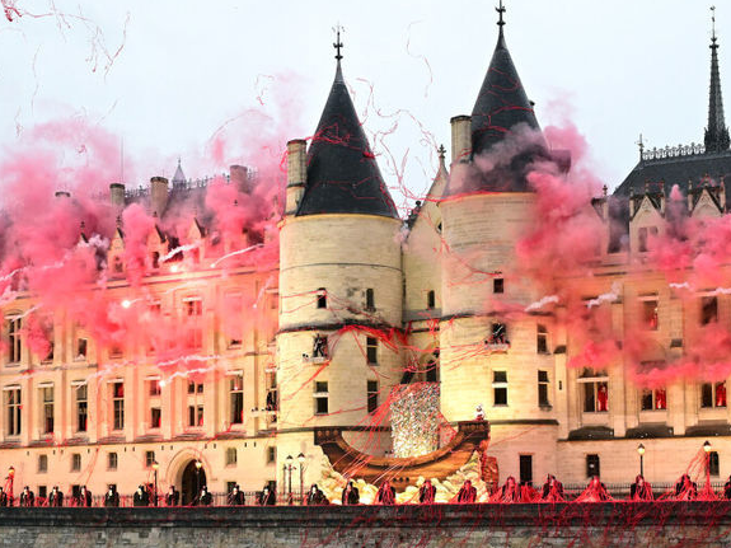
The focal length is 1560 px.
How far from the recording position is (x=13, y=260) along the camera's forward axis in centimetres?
7993

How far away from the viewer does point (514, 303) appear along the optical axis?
194 ft

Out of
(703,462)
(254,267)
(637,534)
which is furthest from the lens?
(254,267)

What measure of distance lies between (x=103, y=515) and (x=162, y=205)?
951 inches

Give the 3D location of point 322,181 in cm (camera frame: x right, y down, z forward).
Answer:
(-177, -381, 6440)

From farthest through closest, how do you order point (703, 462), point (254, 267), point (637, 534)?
point (254, 267) → point (703, 462) → point (637, 534)

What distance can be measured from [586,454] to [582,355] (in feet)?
12.6

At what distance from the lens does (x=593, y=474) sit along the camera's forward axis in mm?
59442

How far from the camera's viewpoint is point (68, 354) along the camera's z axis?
77008 mm

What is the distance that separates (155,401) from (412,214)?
15592 mm

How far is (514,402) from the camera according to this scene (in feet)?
193

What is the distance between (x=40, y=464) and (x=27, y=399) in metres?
3.31

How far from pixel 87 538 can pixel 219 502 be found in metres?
10.7

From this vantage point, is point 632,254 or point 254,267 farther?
point 254,267

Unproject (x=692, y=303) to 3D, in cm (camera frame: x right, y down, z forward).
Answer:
(1227, 110, 5842)

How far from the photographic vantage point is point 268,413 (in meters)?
68.9

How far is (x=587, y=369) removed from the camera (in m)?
60.2

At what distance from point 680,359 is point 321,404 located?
14688 millimetres

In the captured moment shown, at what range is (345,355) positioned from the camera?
63335mm

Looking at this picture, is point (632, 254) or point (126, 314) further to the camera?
point (126, 314)

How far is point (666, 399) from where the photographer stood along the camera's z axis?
58697 millimetres

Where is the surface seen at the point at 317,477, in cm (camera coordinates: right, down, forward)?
(-190, 800, 6123)

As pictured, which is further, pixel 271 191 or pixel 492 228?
pixel 271 191
